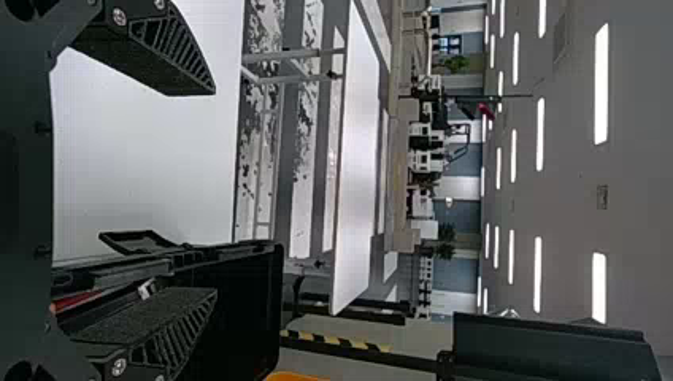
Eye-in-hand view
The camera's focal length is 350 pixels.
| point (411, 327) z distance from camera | 9 ft |
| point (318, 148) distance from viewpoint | 10 ft |
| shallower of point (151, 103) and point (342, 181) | Point (151, 103) |
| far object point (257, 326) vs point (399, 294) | Point (399, 294) |
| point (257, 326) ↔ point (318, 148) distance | 9 ft |
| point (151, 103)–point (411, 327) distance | 9 ft |
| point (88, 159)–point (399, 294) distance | 30 ft |
